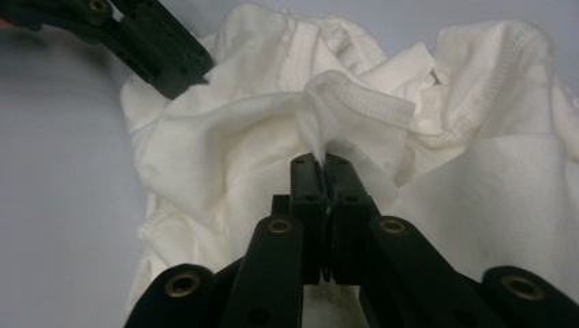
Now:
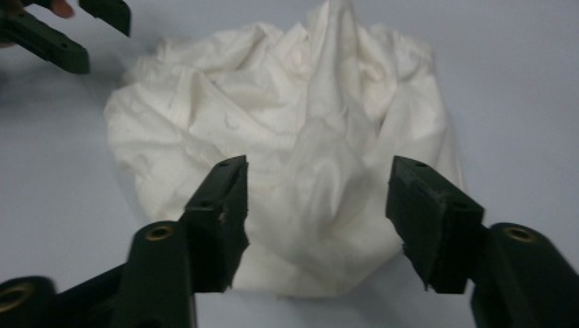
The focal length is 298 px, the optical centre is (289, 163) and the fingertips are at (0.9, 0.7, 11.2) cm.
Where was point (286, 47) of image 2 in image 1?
[396, 78]
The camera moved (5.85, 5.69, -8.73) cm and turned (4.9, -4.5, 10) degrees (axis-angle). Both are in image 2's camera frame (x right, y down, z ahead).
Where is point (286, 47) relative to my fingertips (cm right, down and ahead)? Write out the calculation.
Match in image 1: (396, 78)
Lens distortion: small
With the camera's turn undone = (396, 78) rotated by (-4.9, 4.5, -10) degrees = (406, 83)
Parallax in x = 406 - 286 = 120 px
Pixels from centre = 406 - 289 = 117 px
Depth = (focal length * move right - pixels from centre * move ahead) / parallax = (298 * 5.85 - 117 * (-8.73)) / 120 = (1743.3 - (-1021.41)) / 120 = 2764.71 / 120 = 23.0 cm
Right of the camera = (x - centre x) * depth / focal length = (286 - 289) * 23.0 / 298 = -0.2 cm
Down from the camera = (y - centre y) * depth / focal length = (47 - 163) * 23.0 / 298 = -9.0 cm
From the fingertips = (right, down, depth) - fingertips = (-0.2, -9.0, 23.0) - (0.9, 0.7, 11.2) = (-1.1, -9.7, 11.8) cm
Is that point where the fingertips would close? no
